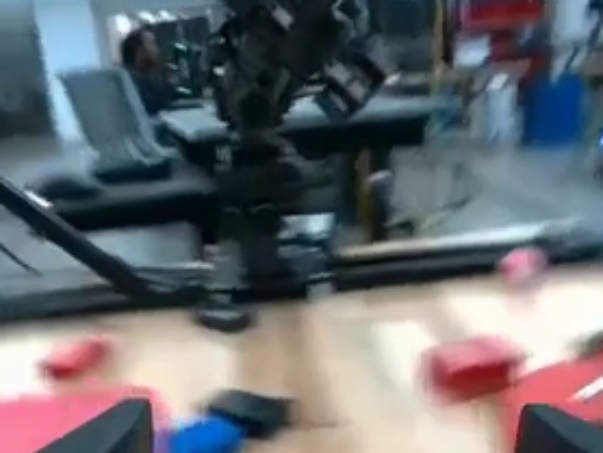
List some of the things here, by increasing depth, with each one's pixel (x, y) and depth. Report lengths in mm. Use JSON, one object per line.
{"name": "red block", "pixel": [458, 371], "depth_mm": 508}
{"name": "red block", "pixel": [66, 363], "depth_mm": 619}
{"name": "pink round object", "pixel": [519, 265], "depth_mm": 728}
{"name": "black desk", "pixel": [185, 196], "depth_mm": 1126}
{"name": "gray office chair", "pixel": [124, 144], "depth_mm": 1508}
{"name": "blue bin", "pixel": [554, 111], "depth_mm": 5703}

